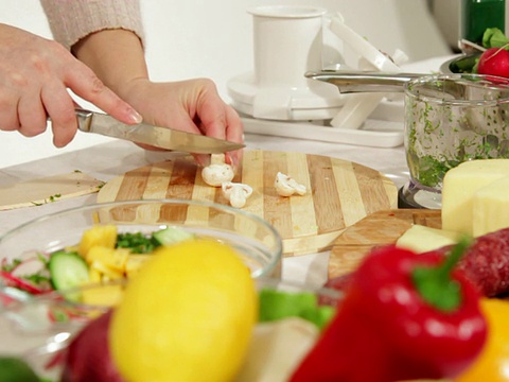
Who's farther from the camera here, the salami sausage near (502, 255) or the kitchen knife near (152, 135)? Answer: the kitchen knife
From the camera's point of view, is the yellow cheese near (499, 194) or the surface at (106, 0) farther away? Answer: the surface at (106, 0)
From where this photo was taken, how far away is the surface at (262, 244) (meters)? Answer: 0.97 m
I need the actual distance from the kitchen knife near (152, 135) to the yellow cheese near (499, 194), not the on-screen one. (in meters) Answer: 0.45 m
What's the spatial distance between the salami sausage near (502, 255) and the surface at (262, 244) (meters)? Answer: 0.22 m
Is the surface at (458, 222) set back farther from the camera than the surface at (57, 17)? Answer: nope
